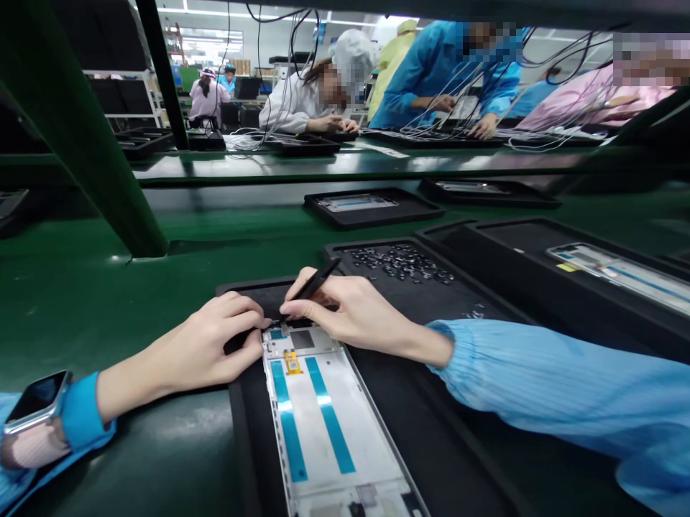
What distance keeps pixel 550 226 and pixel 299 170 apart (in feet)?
3.315

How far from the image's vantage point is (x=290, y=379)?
182 millimetres

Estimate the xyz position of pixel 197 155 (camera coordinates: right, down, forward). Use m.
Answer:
(-0.479, -0.469, 0.641)

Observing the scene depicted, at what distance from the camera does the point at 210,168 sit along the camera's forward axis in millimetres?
705

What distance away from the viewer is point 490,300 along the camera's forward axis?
13.61 inches

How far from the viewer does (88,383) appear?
109 millimetres

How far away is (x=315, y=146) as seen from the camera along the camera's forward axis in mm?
805

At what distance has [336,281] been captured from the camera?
185mm

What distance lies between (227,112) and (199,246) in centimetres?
316.5

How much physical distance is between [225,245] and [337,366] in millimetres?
247

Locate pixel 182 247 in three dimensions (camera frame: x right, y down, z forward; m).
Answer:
(-0.236, -0.022, 0.280)

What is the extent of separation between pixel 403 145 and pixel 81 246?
51.95 inches

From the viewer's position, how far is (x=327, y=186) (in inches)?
50.12

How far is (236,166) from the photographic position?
0.714 m

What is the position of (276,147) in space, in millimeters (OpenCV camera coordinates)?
(-226, -515, 752)

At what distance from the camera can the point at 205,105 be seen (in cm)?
230.6

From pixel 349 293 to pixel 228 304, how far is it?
101 mm
